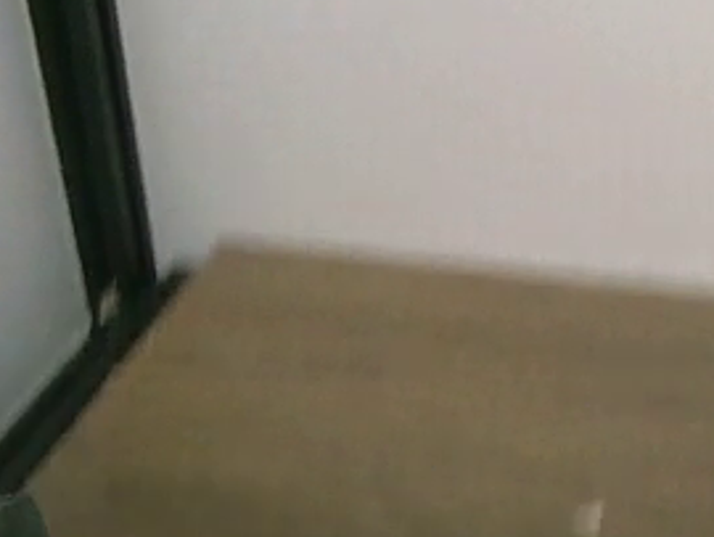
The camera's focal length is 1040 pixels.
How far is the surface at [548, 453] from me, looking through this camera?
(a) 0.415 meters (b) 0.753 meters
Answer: a
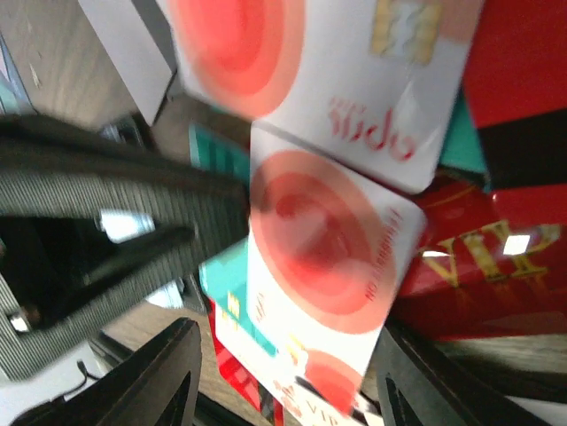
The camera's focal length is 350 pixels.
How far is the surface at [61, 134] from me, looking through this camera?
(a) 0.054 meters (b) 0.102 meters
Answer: b
